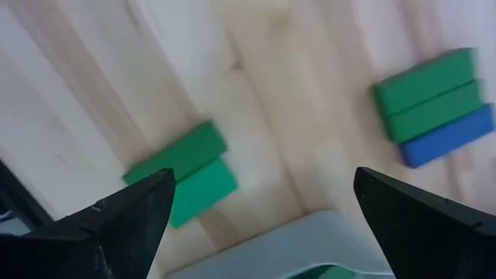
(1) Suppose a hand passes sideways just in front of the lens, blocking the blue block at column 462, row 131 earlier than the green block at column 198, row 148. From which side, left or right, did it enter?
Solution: Right
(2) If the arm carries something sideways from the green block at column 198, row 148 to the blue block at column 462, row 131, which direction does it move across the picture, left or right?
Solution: Right
